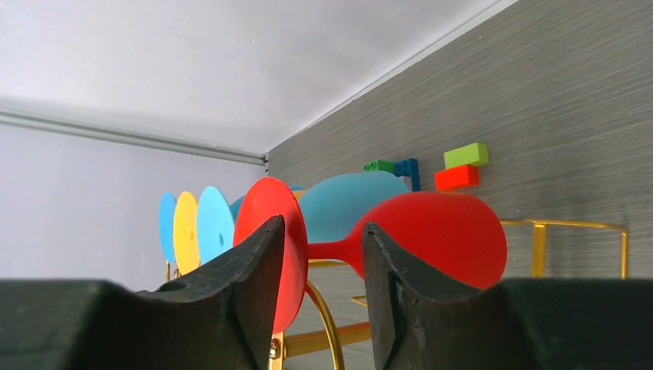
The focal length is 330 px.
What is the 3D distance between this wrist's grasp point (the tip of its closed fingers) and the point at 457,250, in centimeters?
9.2

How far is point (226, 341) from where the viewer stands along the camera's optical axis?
65 mm

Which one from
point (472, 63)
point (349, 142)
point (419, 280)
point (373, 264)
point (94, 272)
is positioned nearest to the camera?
point (419, 280)

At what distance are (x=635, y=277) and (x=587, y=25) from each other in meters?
0.264

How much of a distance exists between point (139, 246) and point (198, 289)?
2.864 feet

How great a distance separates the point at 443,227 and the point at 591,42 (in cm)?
32.0

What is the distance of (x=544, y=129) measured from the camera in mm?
382

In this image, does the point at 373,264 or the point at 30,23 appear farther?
the point at 30,23

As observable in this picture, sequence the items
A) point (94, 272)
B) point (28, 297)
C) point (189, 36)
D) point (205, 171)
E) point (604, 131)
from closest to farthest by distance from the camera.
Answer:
1. point (28, 297)
2. point (604, 131)
3. point (189, 36)
4. point (94, 272)
5. point (205, 171)

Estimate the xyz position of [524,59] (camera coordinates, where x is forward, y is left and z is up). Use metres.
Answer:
(0.410, -0.243, 0.157)

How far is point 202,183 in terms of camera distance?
939mm

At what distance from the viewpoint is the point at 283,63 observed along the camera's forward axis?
1.948 ft

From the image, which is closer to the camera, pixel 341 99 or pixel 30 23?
pixel 30 23

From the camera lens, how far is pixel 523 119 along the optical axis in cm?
40.2

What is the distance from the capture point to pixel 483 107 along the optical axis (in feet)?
1.466

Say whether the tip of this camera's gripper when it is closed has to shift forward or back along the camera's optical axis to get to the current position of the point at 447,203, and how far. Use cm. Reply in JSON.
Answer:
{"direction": "forward", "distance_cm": 6.2}

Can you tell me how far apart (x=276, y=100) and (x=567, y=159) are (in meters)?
0.537

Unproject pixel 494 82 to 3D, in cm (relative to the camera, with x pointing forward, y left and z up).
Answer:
(43.9, -22.1, 13.7)

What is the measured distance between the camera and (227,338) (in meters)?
0.065

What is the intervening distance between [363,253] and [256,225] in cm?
6.6

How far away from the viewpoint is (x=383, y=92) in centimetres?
61.4

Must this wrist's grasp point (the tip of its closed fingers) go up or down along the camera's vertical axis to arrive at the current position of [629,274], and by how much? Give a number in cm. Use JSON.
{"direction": "down", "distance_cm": 6.6}

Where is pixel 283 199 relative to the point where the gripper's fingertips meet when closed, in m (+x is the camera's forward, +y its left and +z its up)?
(0.002, 0.017, 0.011)

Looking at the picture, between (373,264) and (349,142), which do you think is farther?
(349,142)

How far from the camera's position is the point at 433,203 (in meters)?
0.209

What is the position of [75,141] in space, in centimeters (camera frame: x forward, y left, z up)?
(77.7, 59.8, 10.5)

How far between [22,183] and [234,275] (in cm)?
88.9
